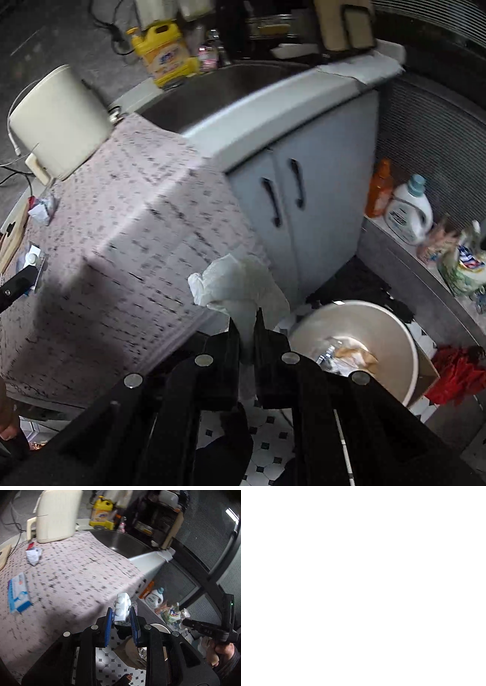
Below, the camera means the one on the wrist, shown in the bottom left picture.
Where along the depth axis is the patterned tablecloth @ (72, 574), counting from the camera in centimeters? Return JSON. -> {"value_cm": 22.5}
Where along the depth axis is the sink @ (123, 541), counting from the camera in centimeters? Return JSON. -> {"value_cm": 63.4}
Where along the depth axis is the white pill blister pack @ (122, 609), counting from the camera in centimeters? Return JSON. -> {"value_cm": 11.9}
Where along the depth axis is the spot at pixel (151, 521), counting from the camera in centimeters? Return JSON. -> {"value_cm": 67.8}
